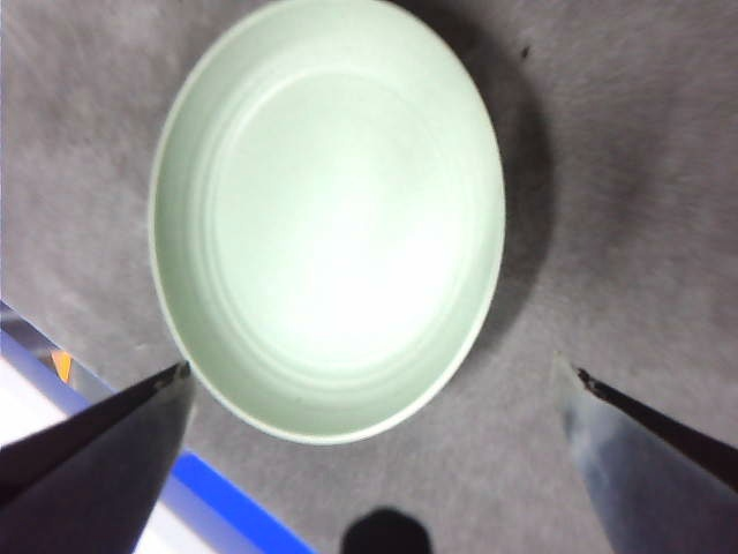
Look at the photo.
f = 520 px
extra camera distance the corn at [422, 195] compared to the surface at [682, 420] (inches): Not in the image
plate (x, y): [329, 212]
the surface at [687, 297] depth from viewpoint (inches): 7.1
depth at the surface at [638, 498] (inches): 3.9
